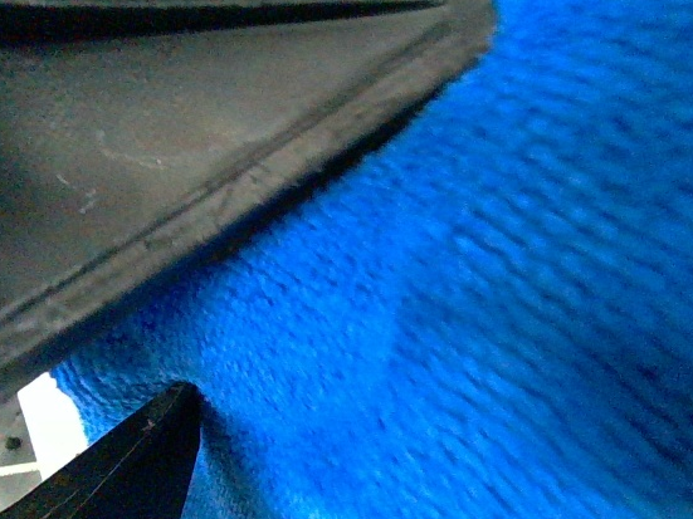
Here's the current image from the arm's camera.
Operator: Is the point at (171,446) in excess of 5 centimeters from the lens?
1: Yes
2: No
Robot: 1
Operator: I'm trying to figure out if the point at (181,357) or the point at (150,18) is closer to the camera. Which?
1: the point at (150,18)
2: the point at (181,357)
Robot: 1
Operator: Give me the direct distance from the point at (171,446) to the point at (103,192).
1: 3 centimeters
2: 4 centimeters
Robot: 2
Operator: Along the viewing direction, how far away is the point at (312,459)?
1: 7 centimeters
2: 13 centimeters
3: 21 centimeters
Robot: 1
Operator: How far is the point at (496,503) from where the picture was taken?
1: 8 centimeters
2: 16 centimeters
3: 11 centimeters
4: 6 centimeters
Robot: 4
Operator: Quick check: how far is the point at (396,20) from the point at (312,459)?
1: 12 centimeters
2: 22 centimeters
3: 6 centimeters
4: 3 centimeters
Robot: 3
Operator: Find the distance between the point at (150,18) and the point at (496,503).
1: 42 centimeters
2: 23 centimeters
3: 13 centimeters
4: 7 centimeters
Robot: 4
